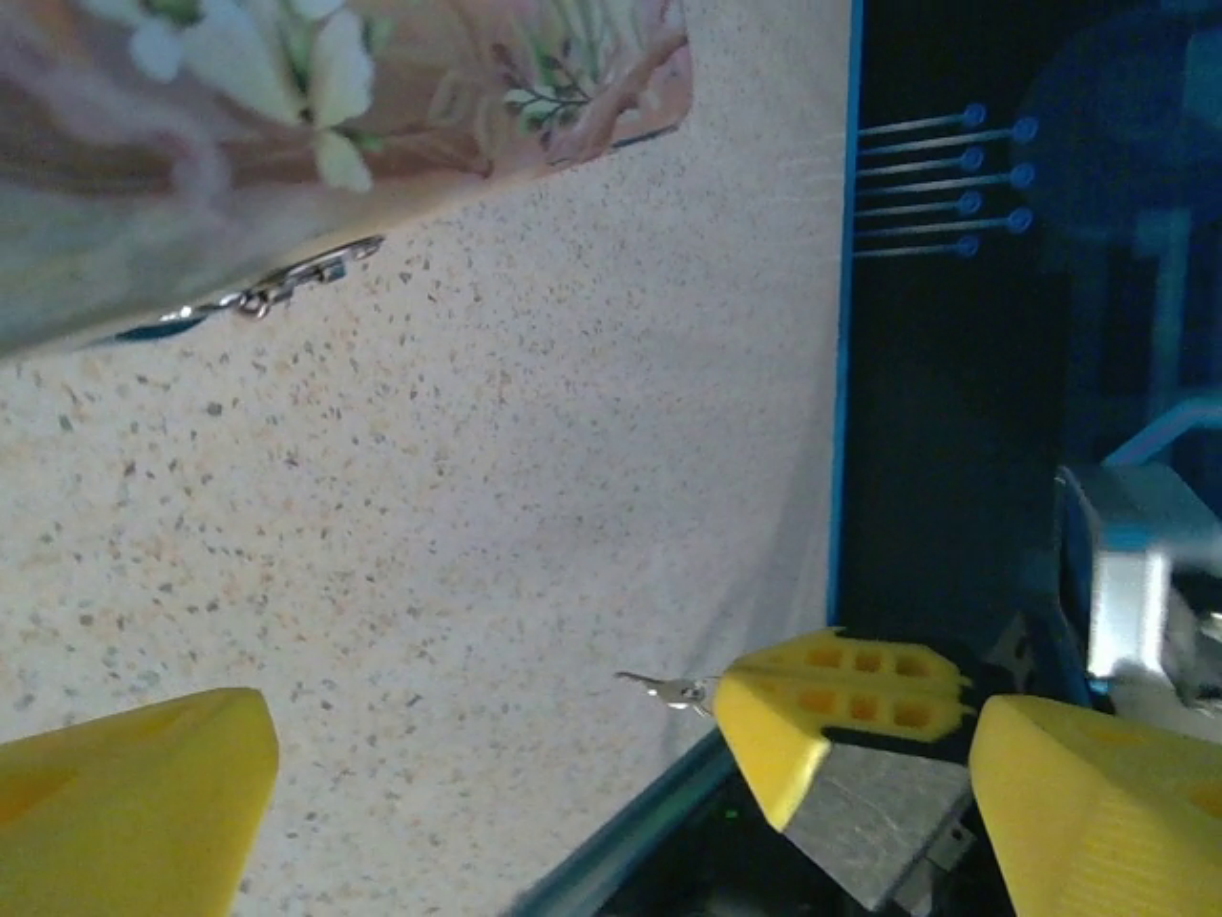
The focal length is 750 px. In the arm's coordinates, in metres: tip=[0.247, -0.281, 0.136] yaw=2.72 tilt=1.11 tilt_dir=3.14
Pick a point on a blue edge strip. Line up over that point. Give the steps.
Blue edge strip: pixel (583, 883)
Spot straight below the gripper: (98, 593)
Offset right in the image ~ 0.184 m
Offset up in the image ~ -0.178 m
Image right, in the arm's axes = (cos(yaw), sin(yaw)) = (cos(2.72), sin(2.72)) = (-0.912, 0.409)
Image up, in the arm's axes = (-sin(yaw), cos(yaw)) = (-0.409, -0.912)
Move = offset right * image right + offset up * image up = 0.184 * (-0.912, 0.409) + (-0.178) * (-0.409, -0.912) = (-0.095, 0.238) m
Goal = tip + move = (0.247, -0.281) + (-0.095, 0.238) = (0.152, -0.043) m
Distance to move = sqrt((-0.095)**2 + 0.238**2) = 0.256 m
Lined up already (within 0.02 m)? 0.256 >= 0.02, so no
